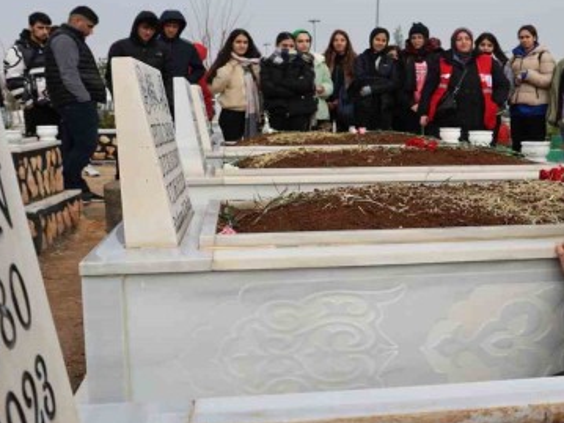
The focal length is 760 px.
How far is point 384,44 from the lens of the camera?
9.26 metres

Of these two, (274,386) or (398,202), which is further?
(398,202)

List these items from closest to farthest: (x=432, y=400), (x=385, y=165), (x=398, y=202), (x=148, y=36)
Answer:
1. (x=432, y=400)
2. (x=398, y=202)
3. (x=385, y=165)
4. (x=148, y=36)

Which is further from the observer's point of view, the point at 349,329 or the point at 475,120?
the point at 475,120

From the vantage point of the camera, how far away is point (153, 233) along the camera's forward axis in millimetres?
2468

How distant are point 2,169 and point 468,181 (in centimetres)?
318

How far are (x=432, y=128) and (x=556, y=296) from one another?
6537 millimetres

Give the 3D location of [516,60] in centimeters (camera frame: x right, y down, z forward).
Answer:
(266, -171, 835)

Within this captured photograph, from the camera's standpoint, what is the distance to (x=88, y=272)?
232cm

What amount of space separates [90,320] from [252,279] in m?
0.49

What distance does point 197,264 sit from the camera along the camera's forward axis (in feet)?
7.65

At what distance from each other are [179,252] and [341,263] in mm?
504

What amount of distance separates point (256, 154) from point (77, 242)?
2347 millimetres

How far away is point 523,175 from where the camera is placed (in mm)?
4225

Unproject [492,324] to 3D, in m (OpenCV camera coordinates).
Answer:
(0.69, 0.37, 2.44)

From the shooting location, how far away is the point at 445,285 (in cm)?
242

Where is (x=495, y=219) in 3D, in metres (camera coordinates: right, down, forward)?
(0.80, 0.03, 2.79)

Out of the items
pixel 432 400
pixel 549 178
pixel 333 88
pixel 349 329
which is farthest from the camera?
pixel 333 88

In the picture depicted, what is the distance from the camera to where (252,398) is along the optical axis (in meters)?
1.36

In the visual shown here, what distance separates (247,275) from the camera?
2.37 m

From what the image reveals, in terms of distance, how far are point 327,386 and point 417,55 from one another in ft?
22.9

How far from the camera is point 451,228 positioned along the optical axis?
8.43 feet
